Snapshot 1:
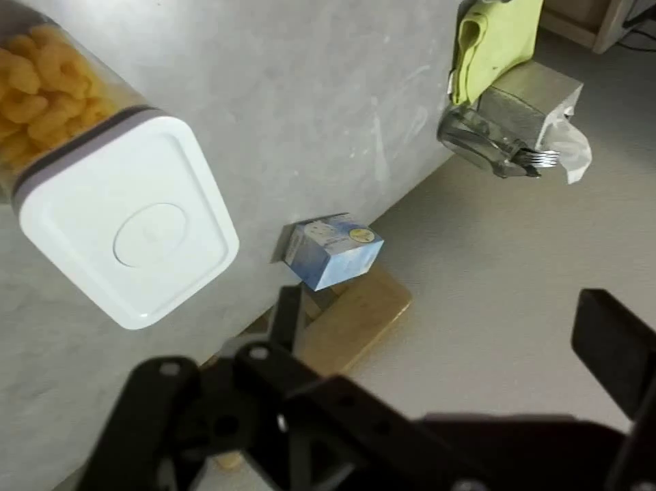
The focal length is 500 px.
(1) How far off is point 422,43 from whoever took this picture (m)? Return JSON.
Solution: {"estimate_m": 0.677}
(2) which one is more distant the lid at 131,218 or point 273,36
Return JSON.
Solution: {"estimate": "point 273,36"}
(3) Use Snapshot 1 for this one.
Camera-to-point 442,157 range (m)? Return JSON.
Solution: {"estimate_m": 0.937}
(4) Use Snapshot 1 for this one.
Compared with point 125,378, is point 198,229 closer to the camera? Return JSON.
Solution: {"estimate": true}
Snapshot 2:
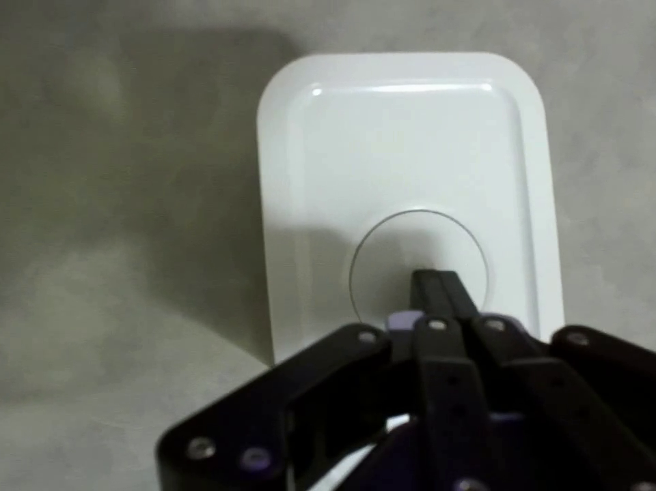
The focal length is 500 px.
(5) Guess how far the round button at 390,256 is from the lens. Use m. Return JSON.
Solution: {"estimate_m": 0.170}
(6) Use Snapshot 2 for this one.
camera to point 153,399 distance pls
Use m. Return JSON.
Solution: {"estimate_m": 0.315}
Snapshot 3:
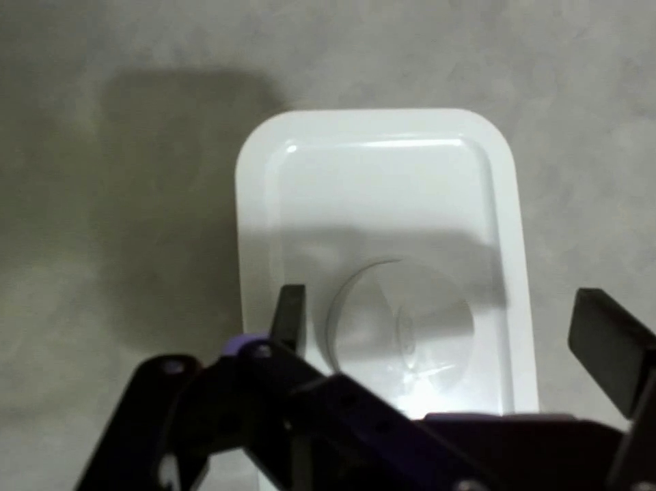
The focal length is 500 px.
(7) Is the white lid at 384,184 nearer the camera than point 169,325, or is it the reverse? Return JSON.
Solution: {"estimate": "white lid at 384,184"}
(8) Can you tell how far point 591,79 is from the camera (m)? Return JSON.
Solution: {"estimate_m": 0.383}
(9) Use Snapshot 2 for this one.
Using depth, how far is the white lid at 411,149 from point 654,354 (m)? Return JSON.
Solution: {"estimate_m": 0.096}
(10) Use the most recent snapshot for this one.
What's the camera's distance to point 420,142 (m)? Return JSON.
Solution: {"estimate_m": 0.180}
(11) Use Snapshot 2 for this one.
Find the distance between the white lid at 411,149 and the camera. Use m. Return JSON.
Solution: {"estimate_m": 0.173}
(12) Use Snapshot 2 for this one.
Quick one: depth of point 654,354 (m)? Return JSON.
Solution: {"estimate_m": 0.112}
